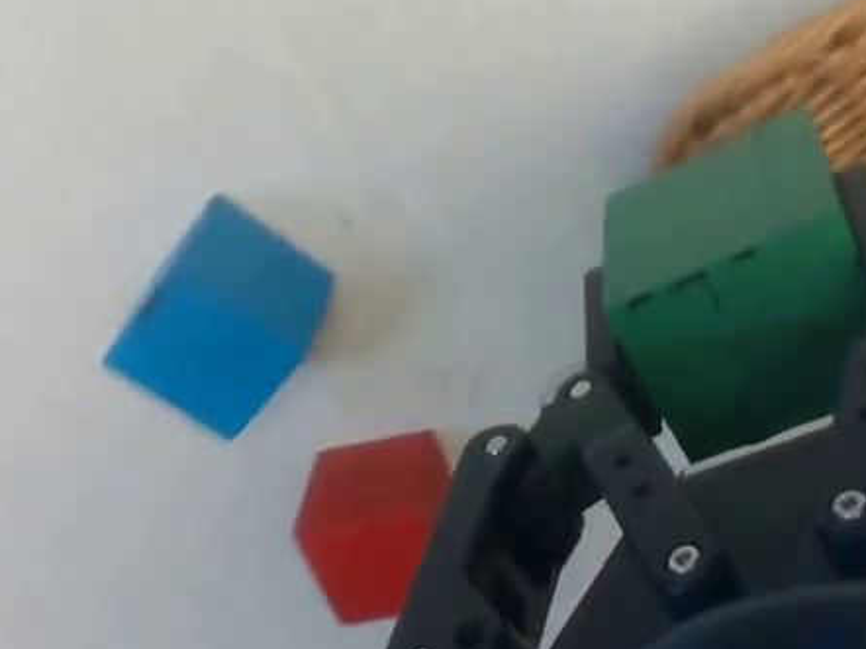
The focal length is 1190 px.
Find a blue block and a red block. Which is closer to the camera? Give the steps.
Blue block: at (232, 310), depth ≈ 37.5 cm
Red block: at (375, 495), depth ≈ 44.0 cm
Compare the depths: 37.5 < 44.0
Closer: blue block
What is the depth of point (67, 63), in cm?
38.1
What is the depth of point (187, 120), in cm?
39.0
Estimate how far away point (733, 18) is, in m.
0.364
